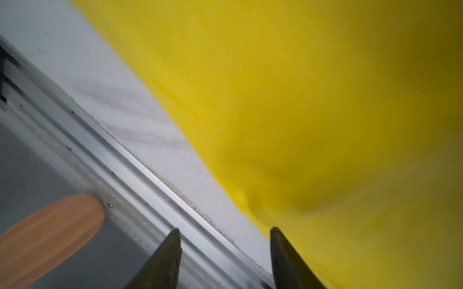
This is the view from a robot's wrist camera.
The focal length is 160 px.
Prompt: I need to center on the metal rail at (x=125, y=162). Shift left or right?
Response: Left

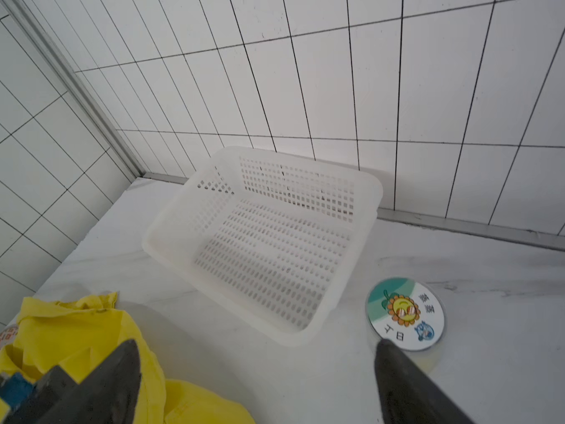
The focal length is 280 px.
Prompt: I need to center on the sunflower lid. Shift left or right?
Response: Right

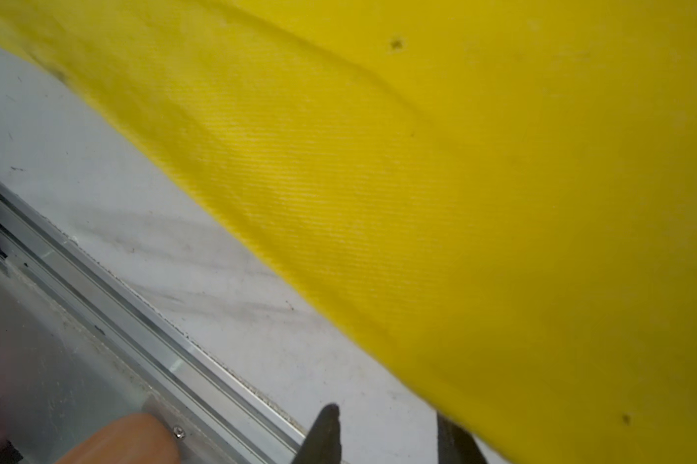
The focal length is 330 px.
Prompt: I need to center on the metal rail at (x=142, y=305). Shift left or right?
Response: Left

